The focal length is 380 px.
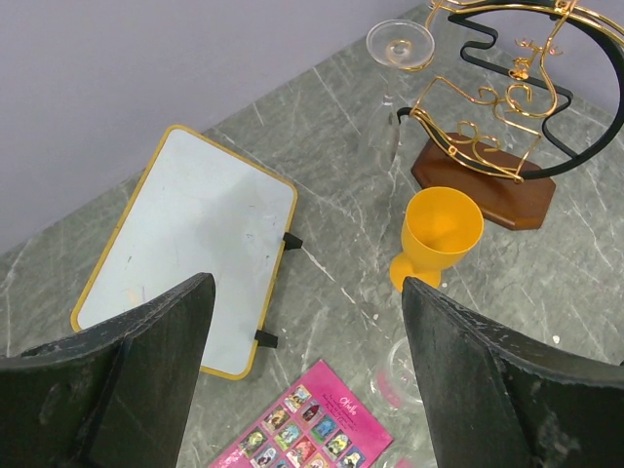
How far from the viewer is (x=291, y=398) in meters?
0.479

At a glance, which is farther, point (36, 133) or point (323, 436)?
point (36, 133)

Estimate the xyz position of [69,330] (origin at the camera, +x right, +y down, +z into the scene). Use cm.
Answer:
(-34.1, 13.2, 53.4)

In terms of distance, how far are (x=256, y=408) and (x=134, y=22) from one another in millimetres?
521

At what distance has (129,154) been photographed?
627 millimetres

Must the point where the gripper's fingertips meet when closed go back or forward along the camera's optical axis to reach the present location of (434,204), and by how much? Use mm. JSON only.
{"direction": "forward", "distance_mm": 303}

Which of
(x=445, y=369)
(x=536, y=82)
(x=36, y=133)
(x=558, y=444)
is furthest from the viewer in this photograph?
(x=36, y=133)

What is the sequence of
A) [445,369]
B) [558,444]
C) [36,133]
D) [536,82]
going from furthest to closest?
[36,133] > [536,82] > [445,369] > [558,444]

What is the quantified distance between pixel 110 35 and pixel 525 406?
23.11 inches

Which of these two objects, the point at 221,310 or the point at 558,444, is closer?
the point at 558,444

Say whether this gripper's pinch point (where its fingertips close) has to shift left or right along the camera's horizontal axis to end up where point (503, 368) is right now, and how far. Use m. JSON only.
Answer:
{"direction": "right", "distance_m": 0.034}

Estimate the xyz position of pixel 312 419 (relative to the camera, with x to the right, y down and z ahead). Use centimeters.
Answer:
(0.2, 22.6, 46.8)

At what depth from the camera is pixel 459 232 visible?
0.453m

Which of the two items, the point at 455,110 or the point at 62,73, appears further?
the point at 455,110

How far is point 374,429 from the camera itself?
463 mm

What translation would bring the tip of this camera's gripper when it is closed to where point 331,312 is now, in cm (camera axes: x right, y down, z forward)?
(2.7, 8.8, 38.7)

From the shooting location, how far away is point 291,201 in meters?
0.591

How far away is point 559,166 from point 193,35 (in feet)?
1.832

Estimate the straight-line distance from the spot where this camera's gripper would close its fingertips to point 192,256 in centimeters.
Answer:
36.7

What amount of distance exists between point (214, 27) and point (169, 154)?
0.722ft

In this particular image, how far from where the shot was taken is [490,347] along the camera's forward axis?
0.261 ft

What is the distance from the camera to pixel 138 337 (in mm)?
86

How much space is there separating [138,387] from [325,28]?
76.9cm

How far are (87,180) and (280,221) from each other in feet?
1.060

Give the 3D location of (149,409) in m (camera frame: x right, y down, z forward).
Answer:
(-0.039, 0.042, 0.092)

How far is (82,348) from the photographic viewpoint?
0.077m

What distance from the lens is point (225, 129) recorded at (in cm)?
69.9
